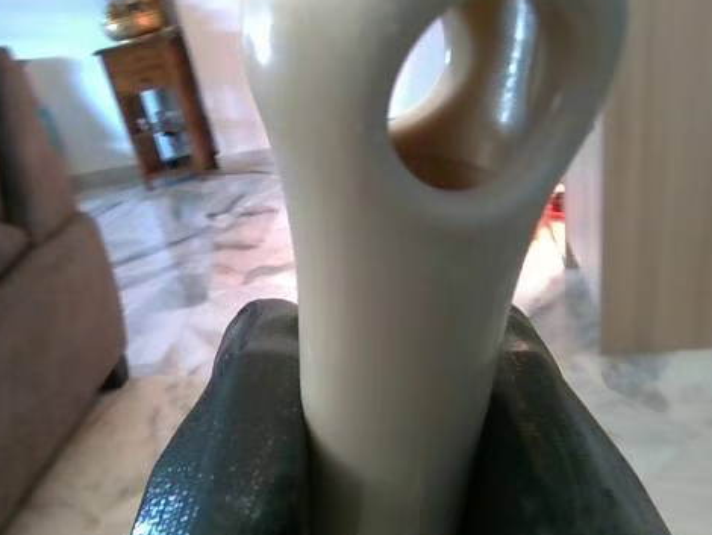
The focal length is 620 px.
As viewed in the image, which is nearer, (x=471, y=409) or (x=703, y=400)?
(x=471, y=409)

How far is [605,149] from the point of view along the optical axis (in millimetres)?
1065

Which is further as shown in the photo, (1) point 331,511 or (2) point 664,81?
(2) point 664,81

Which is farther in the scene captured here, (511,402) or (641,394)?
(641,394)

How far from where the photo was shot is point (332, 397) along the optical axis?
2.44 inches

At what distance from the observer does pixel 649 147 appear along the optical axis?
3.445 feet

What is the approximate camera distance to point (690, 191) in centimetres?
107.7

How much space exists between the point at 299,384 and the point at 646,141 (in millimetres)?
1114

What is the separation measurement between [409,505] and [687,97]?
111.3cm

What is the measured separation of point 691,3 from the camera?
3.119 ft

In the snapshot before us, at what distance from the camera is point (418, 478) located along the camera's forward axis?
0.065 metres

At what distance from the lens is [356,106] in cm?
7.2

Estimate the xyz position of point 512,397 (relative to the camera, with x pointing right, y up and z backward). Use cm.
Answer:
(1.8, -1.5, -7.2)

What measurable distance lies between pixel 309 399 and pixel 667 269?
122.6 centimetres

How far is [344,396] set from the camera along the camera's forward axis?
6.1 centimetres

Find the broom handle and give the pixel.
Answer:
[421,231]

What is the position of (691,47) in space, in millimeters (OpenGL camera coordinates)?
(511, 335, -976)

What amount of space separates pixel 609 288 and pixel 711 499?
1.314ft
